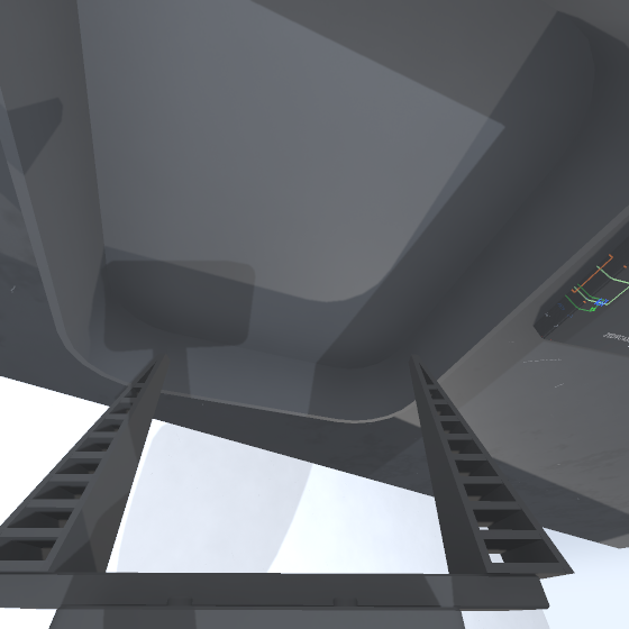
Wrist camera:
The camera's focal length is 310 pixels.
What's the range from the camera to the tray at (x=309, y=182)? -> 5.7 inches
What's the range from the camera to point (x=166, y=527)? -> 18.4 inches
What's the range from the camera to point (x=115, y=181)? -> 5.6 inches
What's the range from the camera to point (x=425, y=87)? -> 4.7 inches
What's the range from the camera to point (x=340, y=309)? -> 7.9 inches
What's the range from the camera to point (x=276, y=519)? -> 22.6 inches
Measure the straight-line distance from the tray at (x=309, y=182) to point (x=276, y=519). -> 24.3 inches
